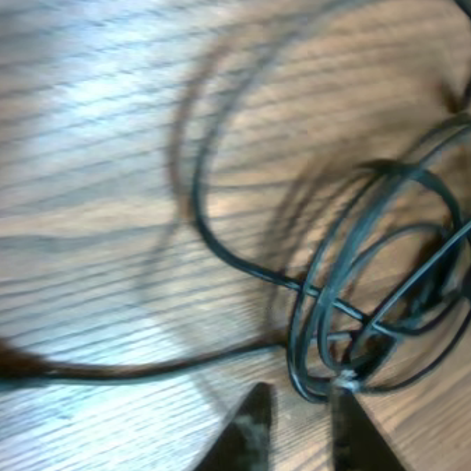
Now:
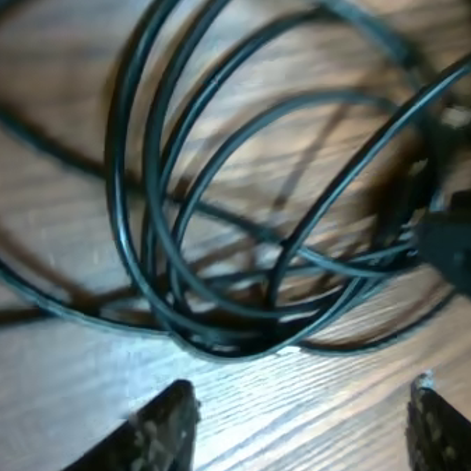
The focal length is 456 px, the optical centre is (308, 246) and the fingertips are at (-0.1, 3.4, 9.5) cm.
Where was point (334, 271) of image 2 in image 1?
[385, 334]
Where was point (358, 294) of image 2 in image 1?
[393, 350]
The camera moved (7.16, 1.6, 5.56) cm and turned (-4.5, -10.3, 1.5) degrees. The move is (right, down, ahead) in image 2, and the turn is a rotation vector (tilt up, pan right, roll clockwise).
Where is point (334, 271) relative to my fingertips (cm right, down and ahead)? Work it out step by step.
Same point in image 1: (385, 334)
Lens distortion: small
Corrected for the turn = (385, 334) rotated by (4.5, 10.3, -1.5) degrees = (473, 297)
Parallax in x = 473 − 334 = 139 px
Pixels from centre = 473 − 308 = 165 px
Depth = (focal length × move right − pixels from centre × move ahead) / parallax = (456 × 7.16 − 165 × 5.56) / 139 = (3264.96 − 917.4) / 139 = 2347.56 / 139 = 16.9 cm
Right of the camera = (x − centre x) × depth / focal length = (334 − 308) × 16.9 / 456 = 1.0 cm
Down from the camera = (y − centre y) × depth / focal length = (271 − 246) × 16.9 / 456 = 0.9 cm
From the fingertips = (right, down, depth) − fingertips = (1.0, 0.9, 16.9) − (-0.1, 3.4, 9.5) = (1.1, -2.5, 7.4) cm
Between the fingers? no
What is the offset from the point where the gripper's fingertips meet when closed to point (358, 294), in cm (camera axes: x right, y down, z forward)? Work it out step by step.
Same point in image 1: (393, 350)
Lens distortion: small
Corrected for the turn = (393, 350) rotated by (4.5, 10.3, -1.5) degrees = (482, 314)
Parallax in x = 482 − 358 = 124 px
Pixels from centre = 482 − 308 = 174 px
Depth = (focal length × move right − pixels from centre × move ahead) / parallax = (456 × 7.16 − 174 × 5.56) / 124 = (3264.96 − 967.44) / 124 = 2297.52 / 124 = 18.5 cm
Right of the camera = (x − centre x) × depth / focal length = (358 − 308) × 18.5 / 456 = 2.0 cm
Down from the camera = (y − centre y) × depth / focal length = (294 − 246) × 18.5 / 456 = 1.9 cm
From the fingertips = (right, down, depth) − fingertips = (2.0, 1.9, 18.5) − (-0.1, 3.4, 9.5) = (2.1, -1.5, 9.0) cm
Between the fingers? no
